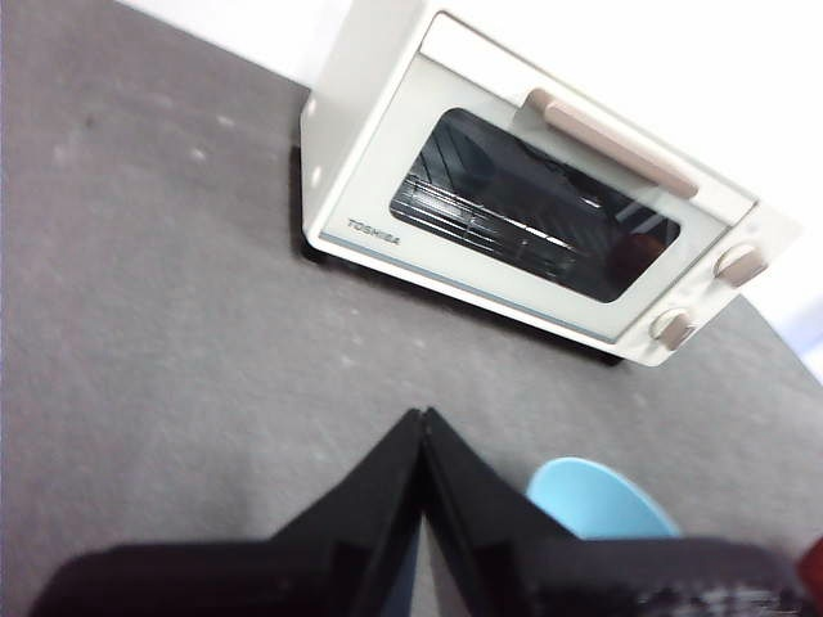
how far to the handle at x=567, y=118 from the fingertips
[metres] No need to be exact.
0.28 metres.
